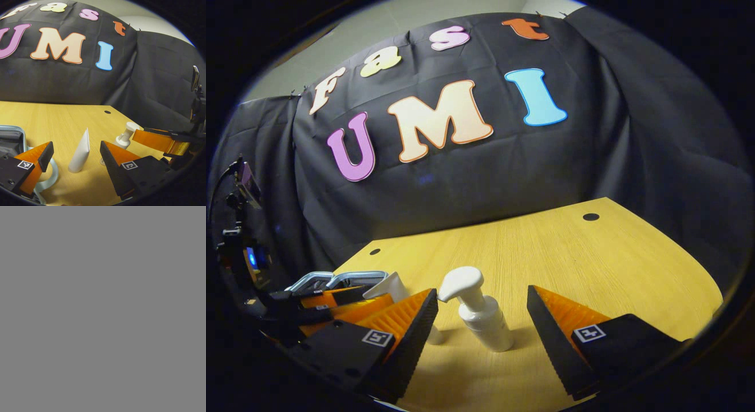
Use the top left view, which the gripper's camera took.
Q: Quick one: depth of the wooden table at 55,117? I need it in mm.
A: 408
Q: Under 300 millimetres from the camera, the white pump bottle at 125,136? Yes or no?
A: yes
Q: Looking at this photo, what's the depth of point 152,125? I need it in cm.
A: 80.3
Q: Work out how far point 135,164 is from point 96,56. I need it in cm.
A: 69.9
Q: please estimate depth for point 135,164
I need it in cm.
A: 6.6
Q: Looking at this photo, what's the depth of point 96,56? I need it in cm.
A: 59.6
